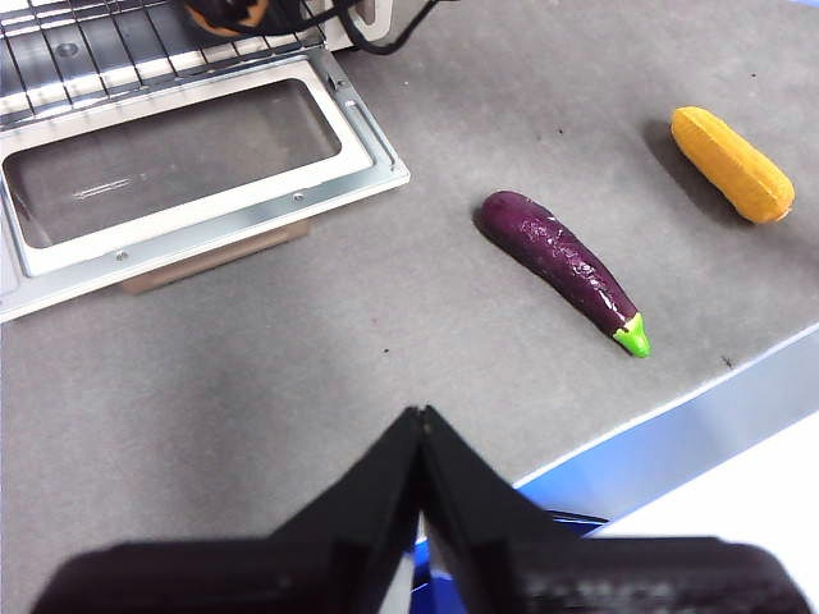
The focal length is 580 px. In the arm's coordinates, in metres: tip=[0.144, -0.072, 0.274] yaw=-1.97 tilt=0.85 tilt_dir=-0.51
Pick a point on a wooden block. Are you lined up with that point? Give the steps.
Wooden block: at (177, 271)
Going straight down, the gripper lands at: (367, 556)
Error right in the image ≈ -0.144 m
Error up in the image ≈ 0.186 m
Image right, in the arm's axes = (cos(yaw), sin(yaw)) = (cos(-1.97), sin(-1.97)) = (-0.389, -0.921)
Image up, in the arm's axes = (-sin(yaw), cos(yaw)) = (0.921, -0.389)
Move = error right × image right + error up × image up = -0.144 × (-0.389, -0.921) + 0.186 × (0.921, -0.389) = (0.227, 0.060) m
Target = tip + move = (0.144, -0.072) + (0.227, 0.060) = (0.371, -0.012) m
Distance to move = √(0.227² + 0.060²) = 0.235 m
Lined up (within 0.02 m)? 0.235 ≥ 0.02, so no
